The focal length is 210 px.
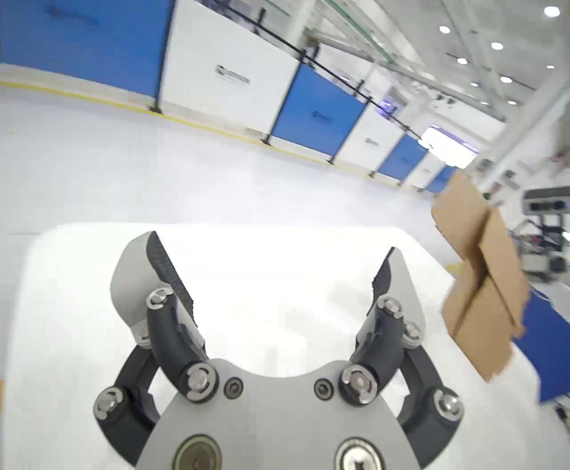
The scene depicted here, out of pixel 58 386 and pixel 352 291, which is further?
pixel 352 291

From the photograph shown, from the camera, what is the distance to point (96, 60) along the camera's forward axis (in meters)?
1.61

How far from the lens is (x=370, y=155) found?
4106 mm

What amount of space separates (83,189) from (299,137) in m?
2.71

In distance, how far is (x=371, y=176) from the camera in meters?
4.50

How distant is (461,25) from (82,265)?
7.42 meters

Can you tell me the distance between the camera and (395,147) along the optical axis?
13.793 feet

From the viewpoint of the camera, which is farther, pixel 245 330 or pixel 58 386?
pixel 245 330

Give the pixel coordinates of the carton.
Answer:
(482, 275)

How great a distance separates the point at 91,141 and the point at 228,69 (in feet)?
5.03

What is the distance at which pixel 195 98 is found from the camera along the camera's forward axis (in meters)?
2.15

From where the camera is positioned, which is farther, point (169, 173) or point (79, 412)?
point (169, 173)

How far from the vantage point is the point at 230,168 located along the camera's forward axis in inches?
75.11

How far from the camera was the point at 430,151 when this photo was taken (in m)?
4.67

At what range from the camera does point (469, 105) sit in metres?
6.05

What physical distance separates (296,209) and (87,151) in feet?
5.05

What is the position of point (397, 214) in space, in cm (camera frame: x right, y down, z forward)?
(198.1, -43.7, 347.0)

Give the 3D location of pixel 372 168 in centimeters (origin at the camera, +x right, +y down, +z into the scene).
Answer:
(197.4, -150.4, 440.6)
